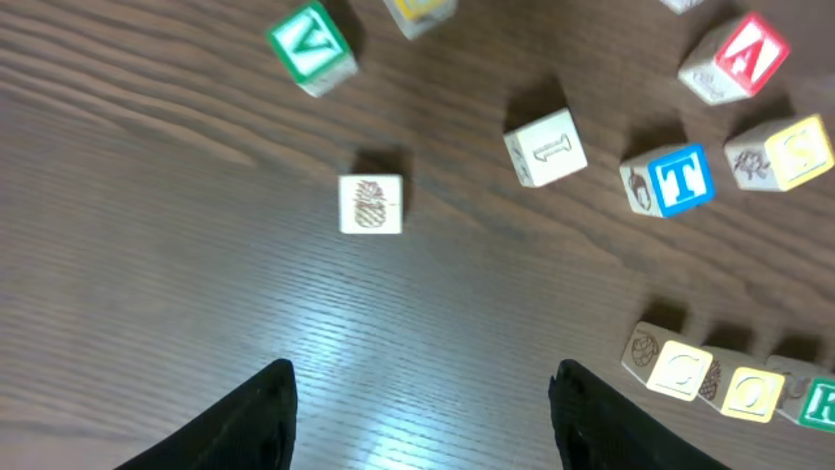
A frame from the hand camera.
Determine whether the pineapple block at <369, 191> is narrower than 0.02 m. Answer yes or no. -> no
